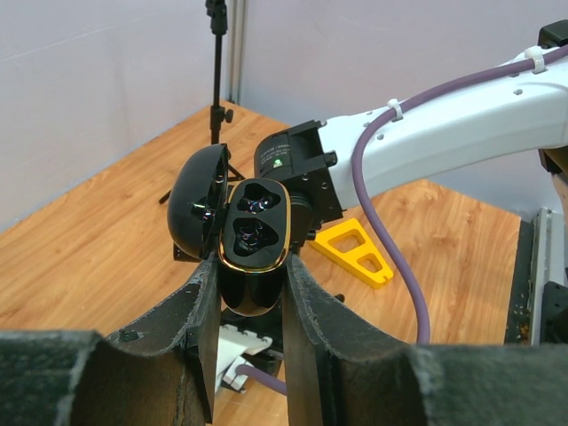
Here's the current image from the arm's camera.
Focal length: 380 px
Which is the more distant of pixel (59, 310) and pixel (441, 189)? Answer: pixel (441, 189)
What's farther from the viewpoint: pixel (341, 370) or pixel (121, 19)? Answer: pixel (121, 19)
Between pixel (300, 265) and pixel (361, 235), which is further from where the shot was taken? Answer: pixel (361, 235)
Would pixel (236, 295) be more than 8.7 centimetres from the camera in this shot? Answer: Yes
